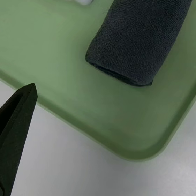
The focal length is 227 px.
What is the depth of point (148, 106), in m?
0.231
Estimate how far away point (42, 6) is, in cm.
25.2
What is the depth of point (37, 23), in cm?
25.5
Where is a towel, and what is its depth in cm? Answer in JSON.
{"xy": [142, 26], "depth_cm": 17.9}
